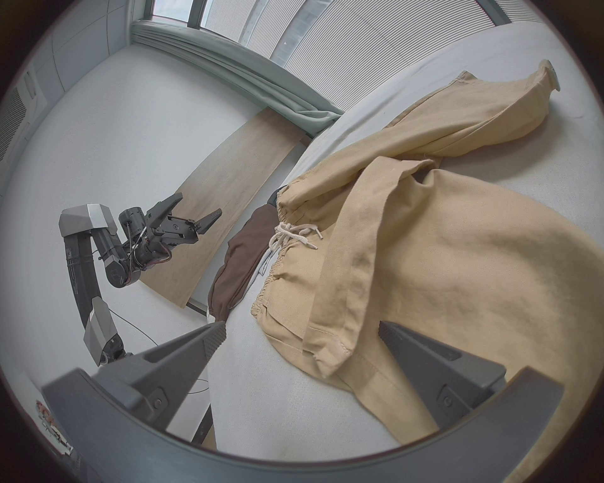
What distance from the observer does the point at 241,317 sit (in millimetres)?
299

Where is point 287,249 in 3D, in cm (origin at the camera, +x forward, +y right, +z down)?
(25.9, -2.2, 1.1)

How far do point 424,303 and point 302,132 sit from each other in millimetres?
1427

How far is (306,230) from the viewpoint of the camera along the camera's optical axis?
249mm

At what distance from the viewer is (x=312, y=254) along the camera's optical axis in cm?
21.0

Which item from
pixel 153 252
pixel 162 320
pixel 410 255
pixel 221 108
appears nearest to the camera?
pixel 410 255

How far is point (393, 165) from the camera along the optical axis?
10.1cm

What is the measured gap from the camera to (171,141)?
30.22 inches

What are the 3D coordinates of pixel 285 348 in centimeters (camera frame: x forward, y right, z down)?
(13.8, -1.5, 10.1)

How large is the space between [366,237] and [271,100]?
1.352 metres

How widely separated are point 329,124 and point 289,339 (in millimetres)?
1271

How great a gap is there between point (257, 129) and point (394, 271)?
1285 millimetres

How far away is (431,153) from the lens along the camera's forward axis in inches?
4.05

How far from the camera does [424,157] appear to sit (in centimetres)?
10.7

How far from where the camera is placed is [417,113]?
184mm

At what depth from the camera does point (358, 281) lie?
0.078 m

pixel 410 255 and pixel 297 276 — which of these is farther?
pixel 297 276

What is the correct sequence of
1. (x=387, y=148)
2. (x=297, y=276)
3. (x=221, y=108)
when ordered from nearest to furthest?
(x=387, y=148) < (x=297, y=276) < (x=221, y=108)

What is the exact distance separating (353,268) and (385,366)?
2.43 inches

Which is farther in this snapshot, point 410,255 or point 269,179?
point 269,179

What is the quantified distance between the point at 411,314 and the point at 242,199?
0.978 m

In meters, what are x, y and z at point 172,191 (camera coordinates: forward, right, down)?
(0.762, -0.736, -0.287)

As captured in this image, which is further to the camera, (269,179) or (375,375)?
(269,179)
